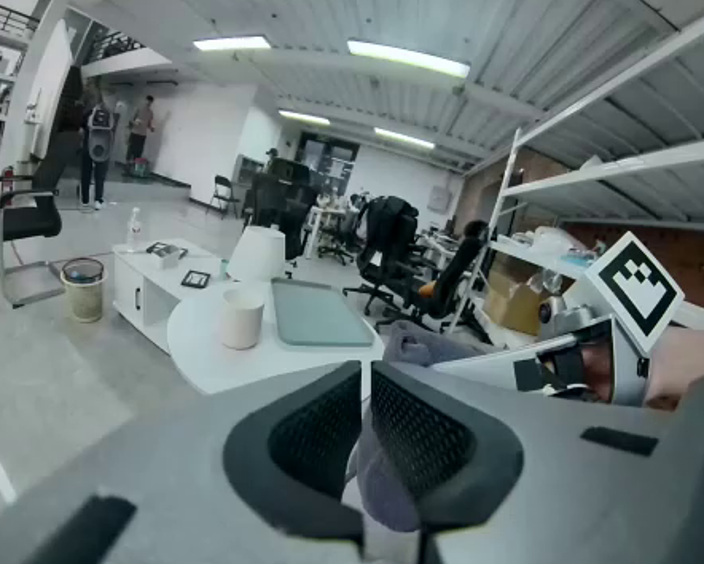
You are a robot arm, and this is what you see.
For the spot at 160,338 versus the spot at 410,233, the deeper object is the spot at 410,233.
For the spot at 389,120 versus the spot at 340,59, the deeper object is the spot at 389,120.
For the spot at 196,313 versus the spot at 445,78, the deeper object is the spot at 445,78.
The spot at 488,82 sits 1.95 meters from the camera.
Straight-line distance, the spot at 196,313 to the spot at 488,82: 3.37 meters.
The direct distance between the spot at 410,233 and the spot at 445,78 works out to 2.00 meters.
The actual distance between the spot at 389,120 and the spot at 160,338 is close to 4.98 meters.
